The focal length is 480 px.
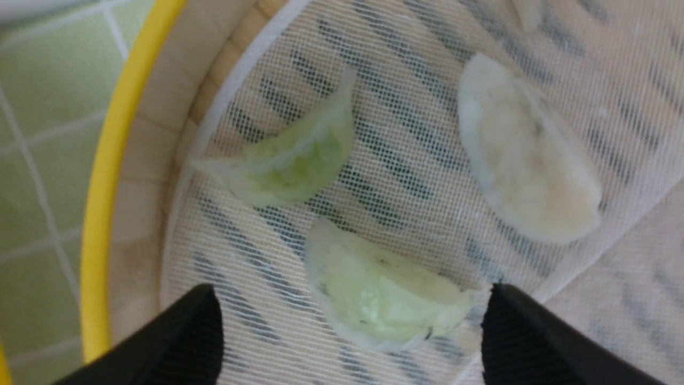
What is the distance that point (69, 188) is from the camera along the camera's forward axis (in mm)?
168

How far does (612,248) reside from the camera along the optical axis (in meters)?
0.162

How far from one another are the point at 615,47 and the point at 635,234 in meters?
0.063

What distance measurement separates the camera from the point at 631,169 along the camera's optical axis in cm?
16.2

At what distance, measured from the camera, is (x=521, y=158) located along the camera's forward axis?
160 millimetres

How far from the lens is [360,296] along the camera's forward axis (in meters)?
0.153

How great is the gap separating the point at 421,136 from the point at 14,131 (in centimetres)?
13.9

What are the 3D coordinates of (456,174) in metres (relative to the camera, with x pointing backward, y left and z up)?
(-0.160, -0.037, 0.008)

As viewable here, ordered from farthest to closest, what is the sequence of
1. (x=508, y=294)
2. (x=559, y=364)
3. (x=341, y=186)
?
1. (x=341, y=186)
2. (x=508, y=294)
3. (x=559, y=364)

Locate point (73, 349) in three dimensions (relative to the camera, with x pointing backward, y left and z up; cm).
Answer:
(-17.3, 9.6, -5.4)

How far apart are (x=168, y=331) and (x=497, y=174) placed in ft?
0.374

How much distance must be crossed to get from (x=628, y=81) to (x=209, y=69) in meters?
0.138

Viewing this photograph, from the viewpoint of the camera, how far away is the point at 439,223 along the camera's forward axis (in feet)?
0.522

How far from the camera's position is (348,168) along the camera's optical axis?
157 millimetres

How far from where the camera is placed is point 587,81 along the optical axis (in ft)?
0.530

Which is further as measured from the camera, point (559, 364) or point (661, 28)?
point (661, 28)

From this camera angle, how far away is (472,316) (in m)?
0.161

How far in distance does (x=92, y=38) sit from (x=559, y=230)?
0.173m

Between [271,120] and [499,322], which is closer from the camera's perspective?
[499,322]

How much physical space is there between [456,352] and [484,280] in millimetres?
26

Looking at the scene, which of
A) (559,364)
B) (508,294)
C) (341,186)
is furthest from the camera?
(341,186)

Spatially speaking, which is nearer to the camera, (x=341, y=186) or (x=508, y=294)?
(x=508, y=294)

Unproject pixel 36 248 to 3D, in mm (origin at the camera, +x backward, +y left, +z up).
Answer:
(-167, 106, -17)
